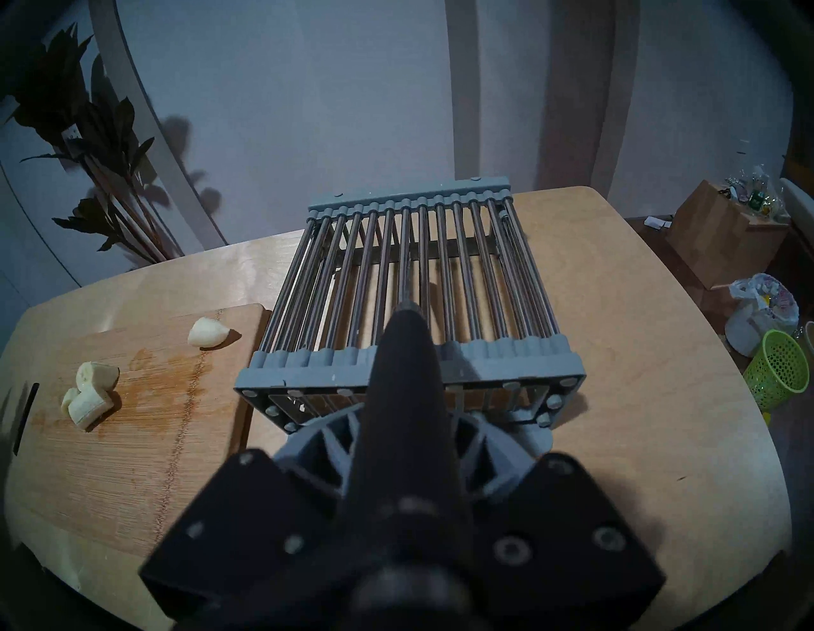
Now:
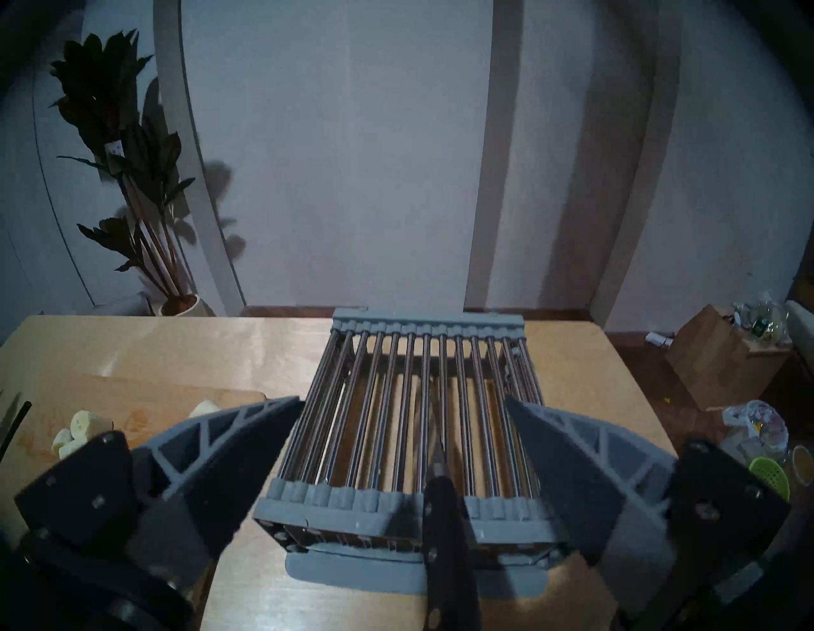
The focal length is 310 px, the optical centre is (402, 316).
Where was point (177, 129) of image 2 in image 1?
[127, 95]
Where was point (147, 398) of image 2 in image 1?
[148, 336]
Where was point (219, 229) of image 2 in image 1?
[190, 185]
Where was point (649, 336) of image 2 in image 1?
[647, 221]
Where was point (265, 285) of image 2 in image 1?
[250, 234]
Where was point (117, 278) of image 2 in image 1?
[103, 261]
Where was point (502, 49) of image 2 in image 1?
out of view
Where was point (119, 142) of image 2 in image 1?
[74, 125]
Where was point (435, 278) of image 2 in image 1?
hidden
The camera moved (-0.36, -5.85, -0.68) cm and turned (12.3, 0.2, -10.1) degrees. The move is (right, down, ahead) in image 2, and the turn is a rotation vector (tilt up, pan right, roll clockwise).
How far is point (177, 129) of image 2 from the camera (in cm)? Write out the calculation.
In image 1: (127, 95)
Lens distortion: too large to triangulate
Estimated depth ~ 115.8 cm
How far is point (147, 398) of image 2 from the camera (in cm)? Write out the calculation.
In image 1: (148, 336)
Lens distortion: too large to triangulate
Estimated depth ~ 33.5 cm
